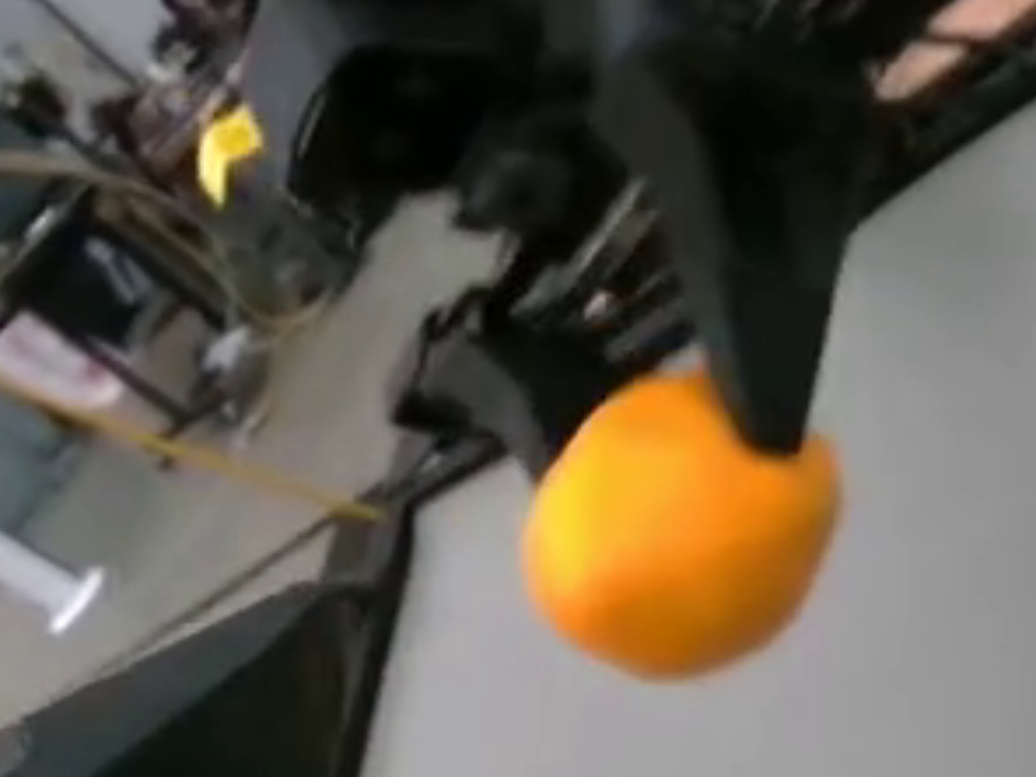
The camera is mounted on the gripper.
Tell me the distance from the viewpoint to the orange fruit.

193 mm.

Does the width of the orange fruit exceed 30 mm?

Yes.

